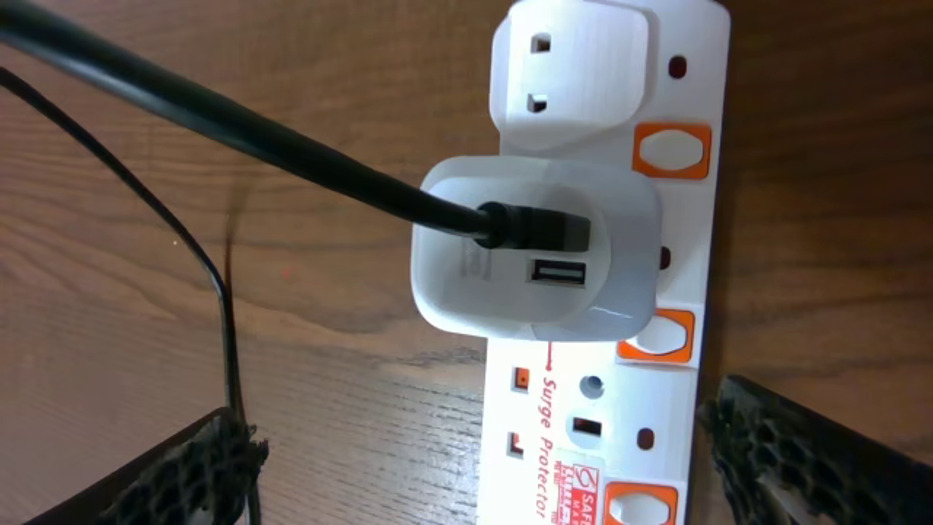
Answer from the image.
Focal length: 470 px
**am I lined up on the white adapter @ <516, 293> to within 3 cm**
Yes.

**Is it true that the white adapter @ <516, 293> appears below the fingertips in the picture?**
No.

